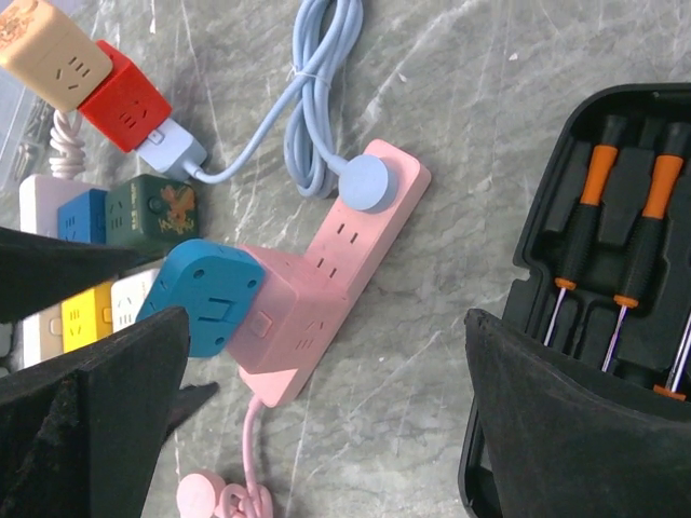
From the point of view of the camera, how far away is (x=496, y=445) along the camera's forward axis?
0.383ft

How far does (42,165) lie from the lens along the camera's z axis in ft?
1.863

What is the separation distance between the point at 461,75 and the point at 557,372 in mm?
273

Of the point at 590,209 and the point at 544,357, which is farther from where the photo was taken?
the point at 590,209

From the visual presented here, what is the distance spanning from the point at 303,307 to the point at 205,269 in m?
0.062

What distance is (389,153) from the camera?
308 mm

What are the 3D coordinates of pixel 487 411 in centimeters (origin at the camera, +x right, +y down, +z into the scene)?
(3.7, 4.0, 12.3)

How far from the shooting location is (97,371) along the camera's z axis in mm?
94

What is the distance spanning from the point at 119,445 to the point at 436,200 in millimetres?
256

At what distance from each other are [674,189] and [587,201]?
0.128 feet

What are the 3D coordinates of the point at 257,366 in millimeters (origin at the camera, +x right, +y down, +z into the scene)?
(-51, 62, 271)

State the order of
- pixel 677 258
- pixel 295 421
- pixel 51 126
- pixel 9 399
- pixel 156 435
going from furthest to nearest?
pixel 51 126, pixel 295 421, pixel 677 258, pixel 156 435, pixel 9 399

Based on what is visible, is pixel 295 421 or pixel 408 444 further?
pixel 295 421

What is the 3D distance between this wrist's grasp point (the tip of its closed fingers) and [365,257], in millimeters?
163

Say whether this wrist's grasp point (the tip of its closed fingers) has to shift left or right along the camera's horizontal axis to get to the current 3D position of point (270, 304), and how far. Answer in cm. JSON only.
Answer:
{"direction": "left", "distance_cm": 3.7}

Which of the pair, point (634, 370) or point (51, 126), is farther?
point (51, 126)

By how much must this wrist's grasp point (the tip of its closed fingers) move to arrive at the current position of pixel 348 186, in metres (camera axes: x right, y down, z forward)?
(0.008, -0.065, 0.155)

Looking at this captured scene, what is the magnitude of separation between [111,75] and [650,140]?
37.9cm

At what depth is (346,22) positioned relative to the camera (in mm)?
349

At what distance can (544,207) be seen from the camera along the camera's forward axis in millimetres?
256

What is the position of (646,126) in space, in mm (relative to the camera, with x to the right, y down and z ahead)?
(157, -69, 244)

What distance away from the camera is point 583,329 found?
0.816ft

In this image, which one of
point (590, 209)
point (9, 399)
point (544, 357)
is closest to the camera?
point (9, 399)

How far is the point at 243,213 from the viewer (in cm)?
40.2

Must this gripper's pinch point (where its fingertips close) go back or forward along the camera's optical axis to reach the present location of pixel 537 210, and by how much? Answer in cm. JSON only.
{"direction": "forward", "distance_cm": 10.4}

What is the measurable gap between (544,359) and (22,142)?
62.9cm

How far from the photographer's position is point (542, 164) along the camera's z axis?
0.941ft
